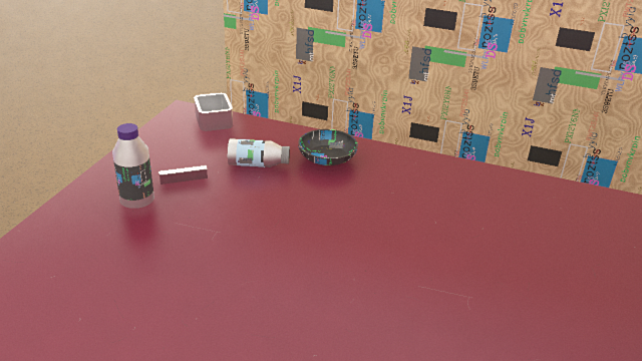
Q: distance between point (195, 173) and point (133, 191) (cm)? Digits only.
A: 11.9
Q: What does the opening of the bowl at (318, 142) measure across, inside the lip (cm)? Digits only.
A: 9.9
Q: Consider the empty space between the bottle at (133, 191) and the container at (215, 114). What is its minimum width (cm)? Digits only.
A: 21.5
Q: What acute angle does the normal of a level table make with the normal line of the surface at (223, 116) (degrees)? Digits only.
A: 89
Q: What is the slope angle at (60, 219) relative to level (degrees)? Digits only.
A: 0
